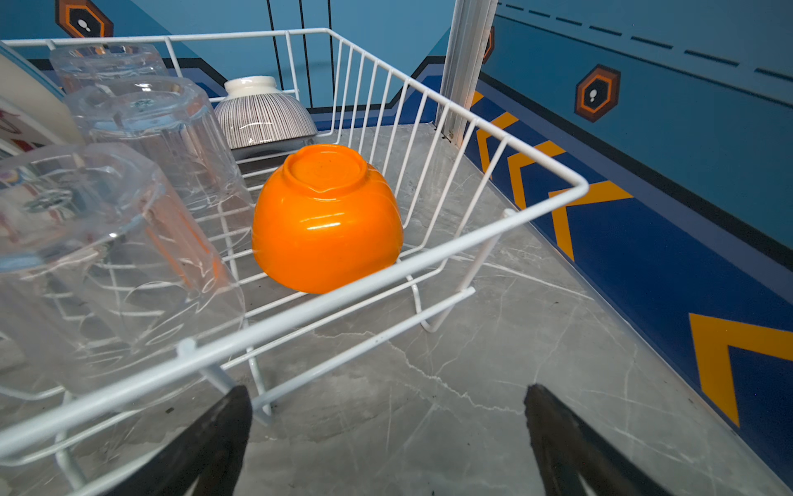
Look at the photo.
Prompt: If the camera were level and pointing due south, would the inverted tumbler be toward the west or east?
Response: East

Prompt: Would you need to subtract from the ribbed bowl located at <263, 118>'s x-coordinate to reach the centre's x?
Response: No

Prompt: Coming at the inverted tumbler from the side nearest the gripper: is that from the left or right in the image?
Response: Right

